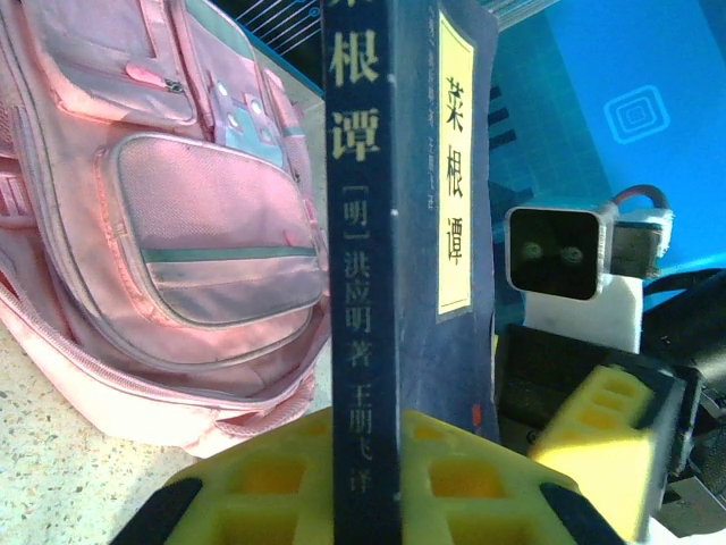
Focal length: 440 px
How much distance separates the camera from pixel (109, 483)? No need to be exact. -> 11 inches
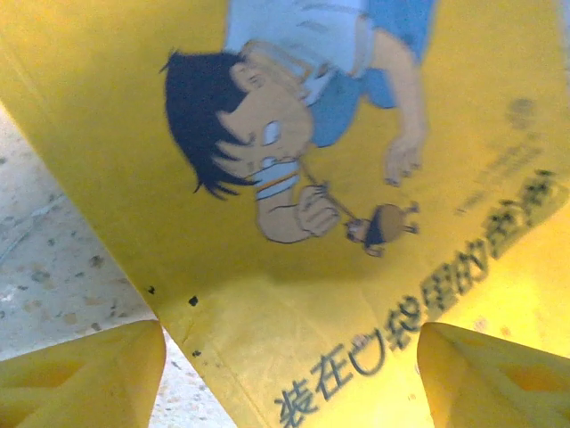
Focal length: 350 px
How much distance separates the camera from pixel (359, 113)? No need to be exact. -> 4 inches
